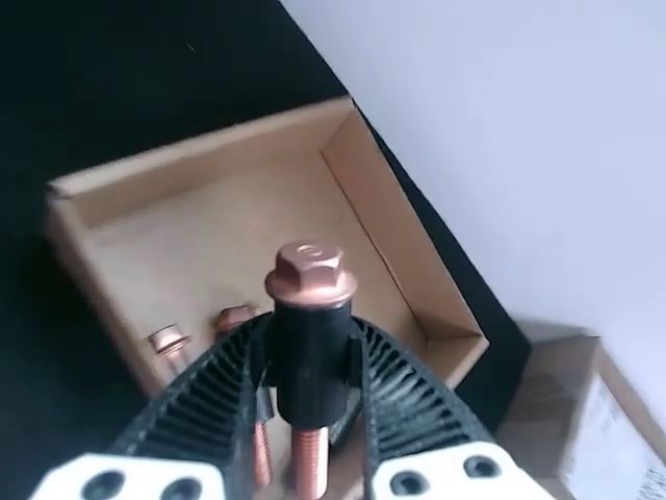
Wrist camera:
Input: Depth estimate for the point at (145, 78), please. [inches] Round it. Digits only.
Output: 9
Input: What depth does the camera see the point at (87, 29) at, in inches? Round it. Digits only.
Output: 9
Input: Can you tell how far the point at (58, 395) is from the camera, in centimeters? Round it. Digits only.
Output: 18
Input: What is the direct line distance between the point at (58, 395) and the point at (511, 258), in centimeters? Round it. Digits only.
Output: 27
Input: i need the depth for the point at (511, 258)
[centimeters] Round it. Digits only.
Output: 32
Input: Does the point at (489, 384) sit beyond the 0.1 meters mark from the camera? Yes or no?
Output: Yes.
